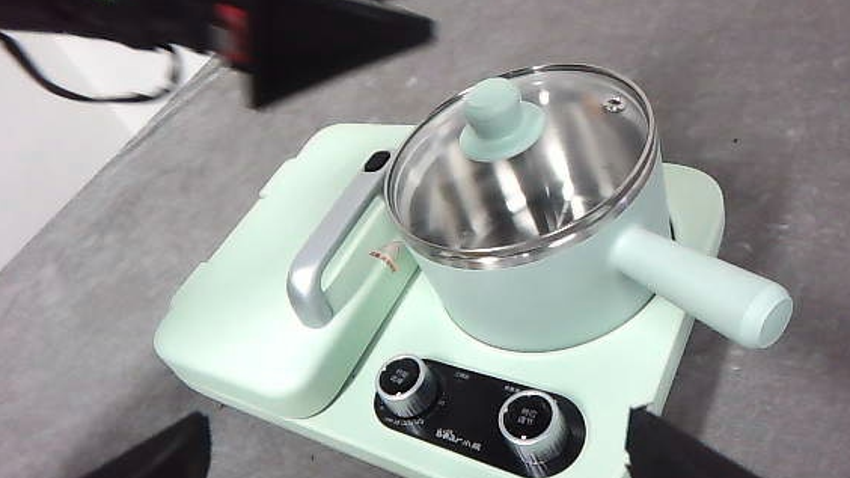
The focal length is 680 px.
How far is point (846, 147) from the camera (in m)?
0.482
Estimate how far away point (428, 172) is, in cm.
41.8
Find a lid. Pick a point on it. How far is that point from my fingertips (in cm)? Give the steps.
Where the fingertips would meet: at (423, 432), depth ≈ 12.3 cm
Lid: at (541, 151), depth ≈ 36.6 cm
Ahead = object depth - fingertip depth = 36.6 - 12.3 = 24.3 cm
Right of the fingertips ≈ 6.6 cm
Down from the fingertips ≈ -9.3 cm
Total distance = √(ahead² + right² + down²) = √(24.3² + 6.6² + (-9.3)²) = 26.8 cm
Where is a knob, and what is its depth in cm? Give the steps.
Position in the image: (534, 428)
Edges: (517, 394), (549, 459)
Size in the image = √((549 - 517)² + (459 - 394)²) = 72 px
True size ≈ 3.6 cm
Depth = focal length × true size / size in the image = 680 × 3.6 / 72 = 34.0 cm
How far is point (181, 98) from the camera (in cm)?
100.0
